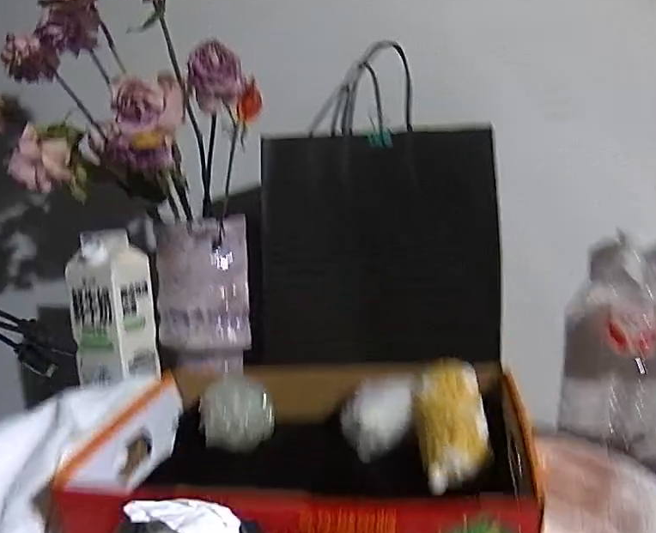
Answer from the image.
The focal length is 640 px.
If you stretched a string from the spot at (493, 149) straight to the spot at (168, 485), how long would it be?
Somewhere around 410 mm.
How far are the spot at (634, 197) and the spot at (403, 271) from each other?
About 276 mm.
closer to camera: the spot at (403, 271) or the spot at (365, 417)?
The spot at (365, 417) sits closer.
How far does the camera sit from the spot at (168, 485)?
Roughly 476 mm from the viewpoint.
